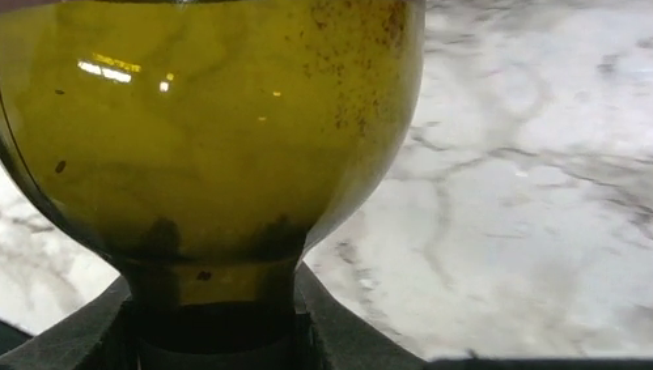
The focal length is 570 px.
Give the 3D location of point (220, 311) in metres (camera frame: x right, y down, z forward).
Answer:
(-0.018, 0.021, 0.094)

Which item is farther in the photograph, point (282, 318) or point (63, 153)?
point (282, 318)

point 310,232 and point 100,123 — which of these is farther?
point 310,232

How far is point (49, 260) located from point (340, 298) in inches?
7.12

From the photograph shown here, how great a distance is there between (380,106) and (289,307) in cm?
4.2

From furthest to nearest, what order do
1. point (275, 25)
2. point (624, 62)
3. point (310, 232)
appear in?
point (624, 62) > point (310, 232) > point (275, 25)

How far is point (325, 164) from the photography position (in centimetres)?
8.3

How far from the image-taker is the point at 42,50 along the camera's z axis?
7.1 cm

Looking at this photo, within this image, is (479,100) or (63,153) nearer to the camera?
(63,153)

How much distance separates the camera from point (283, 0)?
72 millimetres

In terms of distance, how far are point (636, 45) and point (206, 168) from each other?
26.2cm

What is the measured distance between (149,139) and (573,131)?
252 mm

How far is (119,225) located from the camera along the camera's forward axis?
81 mm

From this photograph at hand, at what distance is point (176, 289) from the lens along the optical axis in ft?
0.304

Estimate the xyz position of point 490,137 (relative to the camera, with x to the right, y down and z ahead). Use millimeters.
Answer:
(78, -23, 289)

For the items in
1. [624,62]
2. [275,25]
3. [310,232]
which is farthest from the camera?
[624,62]

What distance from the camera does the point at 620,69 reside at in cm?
27.9

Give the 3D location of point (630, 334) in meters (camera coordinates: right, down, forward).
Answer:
(0.141, 0.070, 0.285)

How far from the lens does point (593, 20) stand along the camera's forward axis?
0.280 m

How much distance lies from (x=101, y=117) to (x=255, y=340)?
0.155 ft

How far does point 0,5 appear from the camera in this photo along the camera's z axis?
0.072 m

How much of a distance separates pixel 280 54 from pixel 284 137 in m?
0.011

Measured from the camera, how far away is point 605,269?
0.285 m
